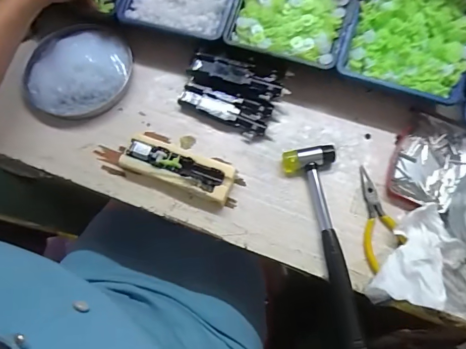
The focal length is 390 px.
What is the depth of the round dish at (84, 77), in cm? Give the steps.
Endpoints: (24, 71), (131, 71)
Physical size ≈ 14.8 cm
Size in the image = 131 − 24 = 107 px
Distance = focal length × physical size / size in the image = 390 × 14.8 / 107 = 53.9 cm
